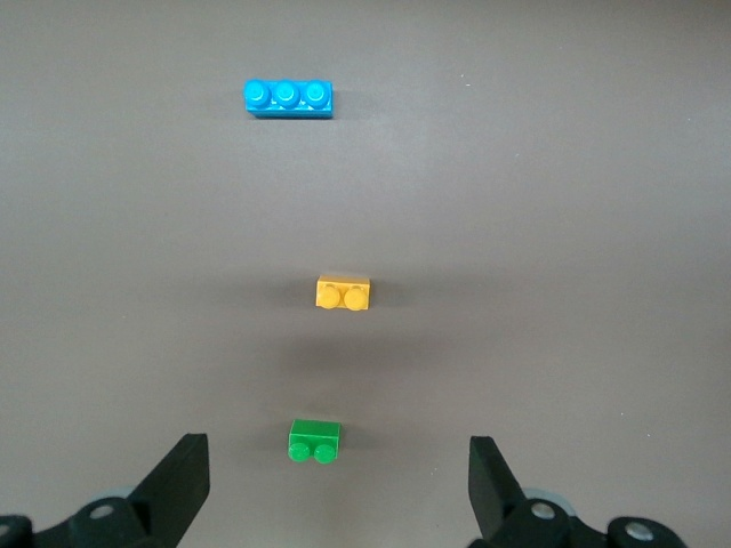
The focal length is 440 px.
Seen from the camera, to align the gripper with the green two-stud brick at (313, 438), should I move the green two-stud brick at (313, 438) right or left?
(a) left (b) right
b
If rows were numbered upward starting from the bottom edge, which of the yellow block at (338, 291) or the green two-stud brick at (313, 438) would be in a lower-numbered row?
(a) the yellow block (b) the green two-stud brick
b
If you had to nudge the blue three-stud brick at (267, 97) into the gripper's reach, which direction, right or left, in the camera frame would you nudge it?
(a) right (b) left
a
